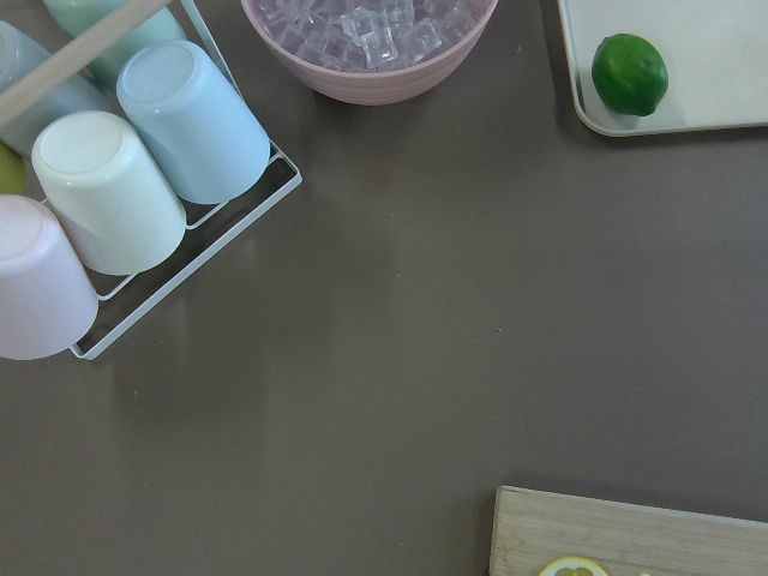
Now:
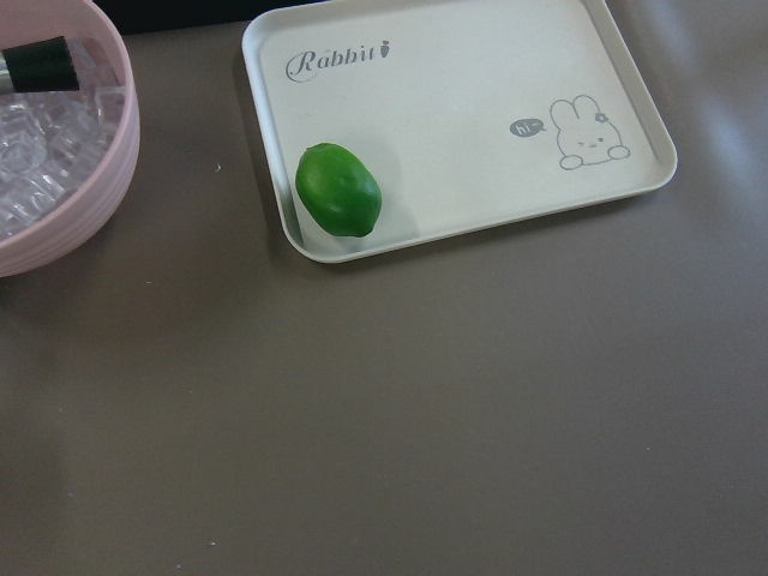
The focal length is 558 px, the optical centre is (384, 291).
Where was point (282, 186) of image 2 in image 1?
[574, 67]
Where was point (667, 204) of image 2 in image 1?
out of view
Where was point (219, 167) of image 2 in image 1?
[520, 47]
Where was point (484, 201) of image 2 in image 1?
[746, 102]
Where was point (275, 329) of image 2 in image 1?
[557, 182]
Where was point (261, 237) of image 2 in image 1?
[550, 107]
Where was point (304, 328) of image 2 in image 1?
[580, 184]
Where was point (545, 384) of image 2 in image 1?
out of view
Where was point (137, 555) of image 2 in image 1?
[444, 326]
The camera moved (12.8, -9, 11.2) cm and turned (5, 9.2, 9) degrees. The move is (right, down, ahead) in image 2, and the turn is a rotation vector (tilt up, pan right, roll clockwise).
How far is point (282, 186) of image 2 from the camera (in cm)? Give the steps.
Same point in image 1: (574, 67)
Lens distortion: small
With the camera's turn undone = (574, 67) rotated by (-5, -9.2, -9) degrees = (444, 110)
Shift in x = 444 − 282 = 162 px
Pixels from centre = 444 − 384 = 60 px
Depth = (focal length × move right − pixels from centre × move ahead) / shift = (558 × 12.8 − 60 × 11.2) / 162 = (7142.4 − 672) / 162 = 6470.4 / 162 = 39.9 cm
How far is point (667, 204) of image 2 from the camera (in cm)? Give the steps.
Same point in image 1: out of view, so can't triangulate
Estimated depth ≈ 43.0 cm
